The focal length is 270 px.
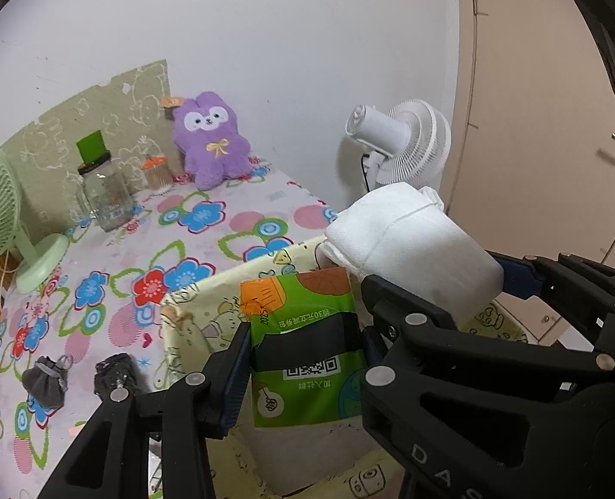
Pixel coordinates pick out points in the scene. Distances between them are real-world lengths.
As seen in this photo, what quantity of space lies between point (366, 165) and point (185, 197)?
1.504ft

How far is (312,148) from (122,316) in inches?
25.59

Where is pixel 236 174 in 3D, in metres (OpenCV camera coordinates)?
(-0.138, -0.148, 0.493)

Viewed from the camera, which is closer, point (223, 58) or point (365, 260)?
point (365, 260)

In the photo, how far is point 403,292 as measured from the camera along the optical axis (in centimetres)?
9.6

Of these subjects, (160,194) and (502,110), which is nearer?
(160,194)

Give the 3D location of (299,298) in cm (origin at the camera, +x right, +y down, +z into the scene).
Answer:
(-0.3, 2.1, 11.4)

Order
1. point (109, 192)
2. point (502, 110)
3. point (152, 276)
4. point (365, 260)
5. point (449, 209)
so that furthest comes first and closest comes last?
point (449, 209) → point (502, 110) → point (109, 192) → point (152, 276) → point (365, 260)

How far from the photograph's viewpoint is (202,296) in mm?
165

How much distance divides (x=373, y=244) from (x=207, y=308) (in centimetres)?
12.1

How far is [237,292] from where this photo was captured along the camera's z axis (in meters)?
0.178

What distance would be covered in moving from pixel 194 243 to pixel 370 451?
33.3 centimetres

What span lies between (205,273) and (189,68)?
46.3cm

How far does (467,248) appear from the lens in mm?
110

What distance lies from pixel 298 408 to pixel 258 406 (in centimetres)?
1.6

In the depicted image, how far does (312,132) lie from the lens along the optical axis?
700mm

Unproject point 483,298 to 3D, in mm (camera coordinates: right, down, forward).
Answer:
(82, 22, 102)

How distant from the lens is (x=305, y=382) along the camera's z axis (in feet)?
0.300

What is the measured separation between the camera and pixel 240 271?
0.173m

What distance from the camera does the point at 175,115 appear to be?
454 millimetres

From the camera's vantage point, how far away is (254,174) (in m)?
0.513

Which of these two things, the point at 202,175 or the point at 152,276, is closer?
the point at 152,276

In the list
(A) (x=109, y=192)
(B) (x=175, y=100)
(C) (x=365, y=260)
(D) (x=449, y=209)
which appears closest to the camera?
(C) (x=365, y=260)
